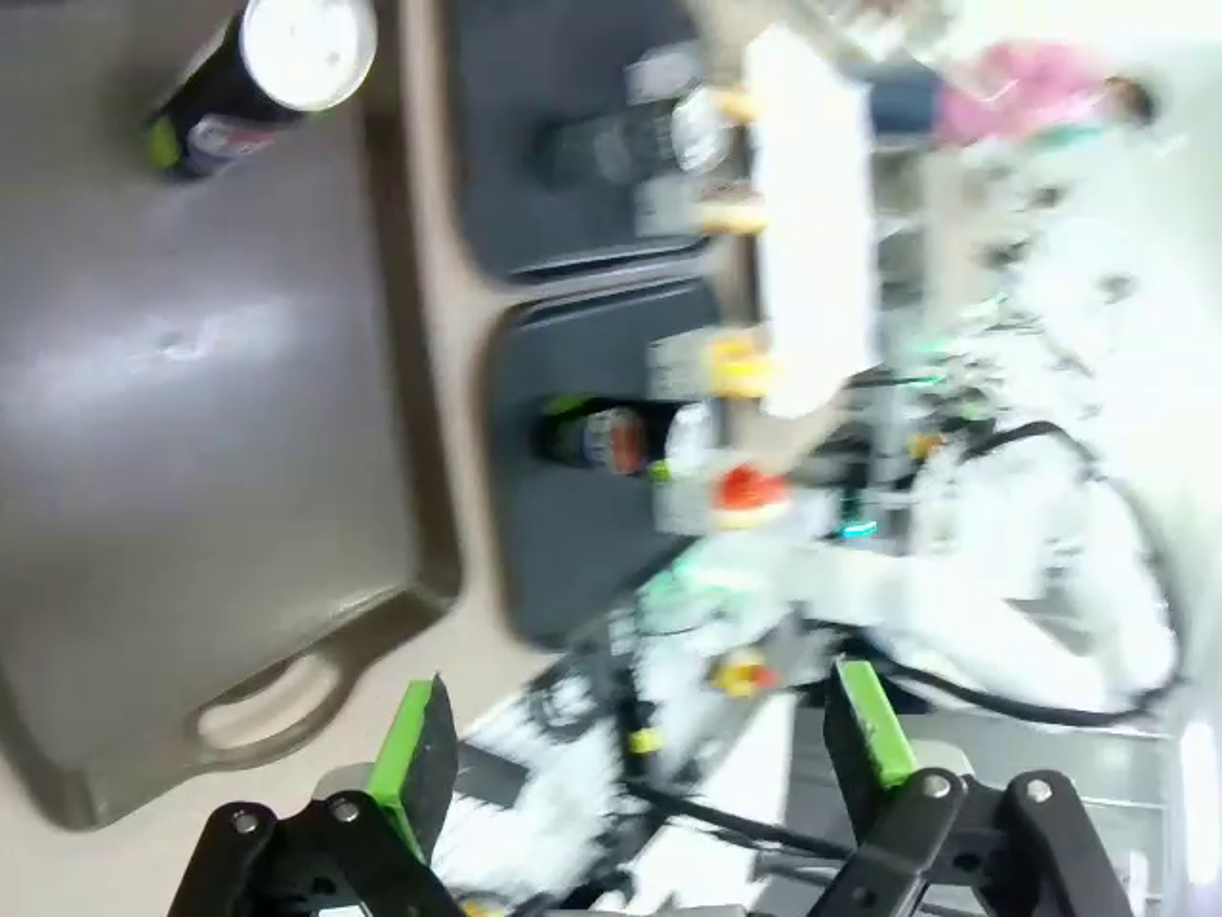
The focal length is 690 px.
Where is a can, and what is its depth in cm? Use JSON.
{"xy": [625, 438], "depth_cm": 43.8}
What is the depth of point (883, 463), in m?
2.715
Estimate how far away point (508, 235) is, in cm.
42.6
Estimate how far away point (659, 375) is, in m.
0.604
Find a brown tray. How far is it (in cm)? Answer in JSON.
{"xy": [226, 507], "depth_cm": 29.5}
